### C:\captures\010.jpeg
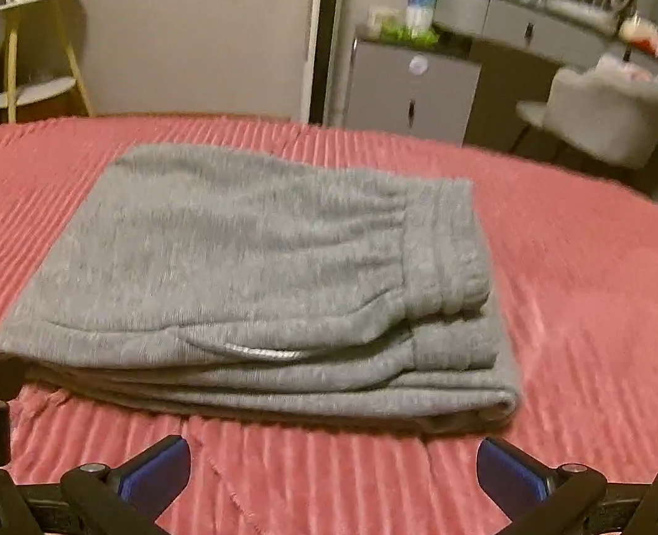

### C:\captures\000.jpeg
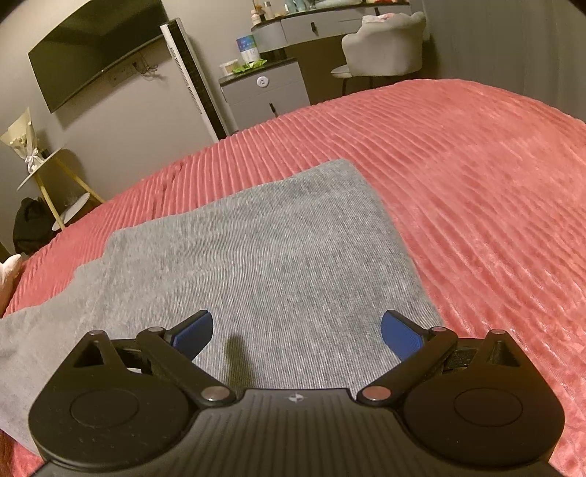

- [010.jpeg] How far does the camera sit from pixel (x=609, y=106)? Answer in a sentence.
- Relative to the camera, pixel (x=609, y=106) sits at a depth of 1191 millimeters.
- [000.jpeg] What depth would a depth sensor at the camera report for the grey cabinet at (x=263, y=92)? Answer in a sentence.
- The grey cabinet at (x=263, y=92) lies at roughly 1233 millimeters from the camera.
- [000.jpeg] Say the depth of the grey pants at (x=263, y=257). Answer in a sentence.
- From the lens, the grey pants at (x=263, y=257) is about 214 millimeters away.
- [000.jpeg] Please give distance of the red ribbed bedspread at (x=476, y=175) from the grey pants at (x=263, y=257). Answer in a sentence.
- The real-world distance between the red ribbed bedspread at (x=476, y=175) and the grey pants at (x=263, y=257) is approximately 222 millimeters.
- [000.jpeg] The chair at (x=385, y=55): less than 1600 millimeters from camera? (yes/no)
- Yes.
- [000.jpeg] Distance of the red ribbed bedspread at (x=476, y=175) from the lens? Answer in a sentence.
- The z-distance from the camera to the red ribbed bedspread at (x=476, y=175) is 226 millimeters.
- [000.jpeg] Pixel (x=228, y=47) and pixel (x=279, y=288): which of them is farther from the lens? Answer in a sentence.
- Comparing how far pixel (x=228, y=47) and pixel (x=279, y=288) are from the camera, the farther is pixel (x=228, y=47).
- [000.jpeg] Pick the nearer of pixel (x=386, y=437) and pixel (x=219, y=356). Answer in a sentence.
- Between pixel (x=386, y=437) and pixel (x=219, y=356), the one more in the foreground is pixel (x=386, y=437).
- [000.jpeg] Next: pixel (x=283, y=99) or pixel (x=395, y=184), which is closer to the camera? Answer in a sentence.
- Out of pixel (x=283, y=99) and pixel (x=395, y=184), closest to the camera is pixel (x=395, y=184).
